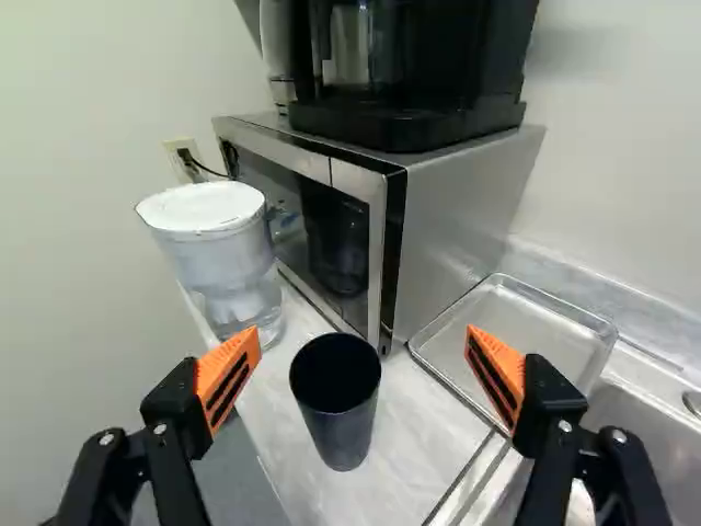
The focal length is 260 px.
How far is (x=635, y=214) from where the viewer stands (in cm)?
42.1

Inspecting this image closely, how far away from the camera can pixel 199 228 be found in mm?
285

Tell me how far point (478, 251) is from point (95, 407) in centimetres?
119.1

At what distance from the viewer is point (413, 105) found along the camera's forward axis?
322mm

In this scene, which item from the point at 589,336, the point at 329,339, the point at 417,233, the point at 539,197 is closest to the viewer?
the point at 329,339

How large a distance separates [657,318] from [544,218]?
0.252 metres

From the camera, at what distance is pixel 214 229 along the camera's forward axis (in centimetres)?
28.9

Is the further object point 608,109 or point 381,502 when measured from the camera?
point 608,109

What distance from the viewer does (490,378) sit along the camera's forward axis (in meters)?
0.146

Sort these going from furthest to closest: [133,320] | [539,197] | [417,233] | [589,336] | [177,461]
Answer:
[133,320], [539,197], [589,336], [417,233], [177,461]

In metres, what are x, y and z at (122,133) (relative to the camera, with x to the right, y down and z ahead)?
(-0.541, -0.323, 0.572)

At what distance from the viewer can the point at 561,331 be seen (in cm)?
48.3

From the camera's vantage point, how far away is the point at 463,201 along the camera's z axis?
13.46 inches

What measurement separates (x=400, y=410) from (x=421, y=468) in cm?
7.3

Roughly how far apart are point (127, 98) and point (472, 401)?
902 mm

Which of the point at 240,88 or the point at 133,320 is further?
the point at 133,320

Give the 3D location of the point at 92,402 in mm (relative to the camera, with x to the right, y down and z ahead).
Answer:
(-836, 396, 783)

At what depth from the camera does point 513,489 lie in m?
0.317

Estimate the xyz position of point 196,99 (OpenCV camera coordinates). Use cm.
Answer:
(-40.6, -43.6, 63.0)

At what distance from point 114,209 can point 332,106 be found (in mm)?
640

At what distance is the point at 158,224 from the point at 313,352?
22.6 cm

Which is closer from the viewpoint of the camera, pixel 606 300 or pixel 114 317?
pixel 606 300

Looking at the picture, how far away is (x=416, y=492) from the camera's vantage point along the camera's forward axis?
30.4 centimetres
